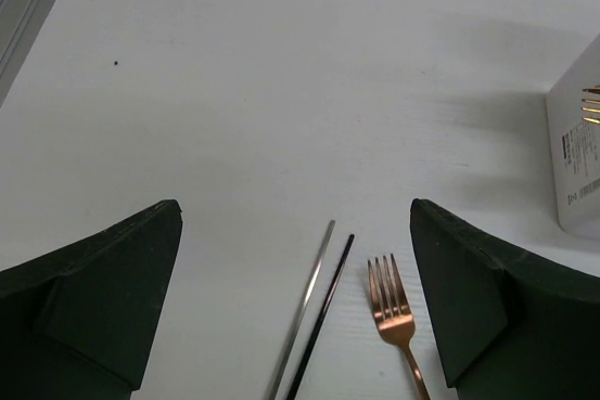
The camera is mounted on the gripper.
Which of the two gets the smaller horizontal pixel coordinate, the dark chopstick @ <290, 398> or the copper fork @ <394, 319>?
the dark chopstick
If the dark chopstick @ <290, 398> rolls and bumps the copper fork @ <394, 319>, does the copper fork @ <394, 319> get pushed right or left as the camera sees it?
right
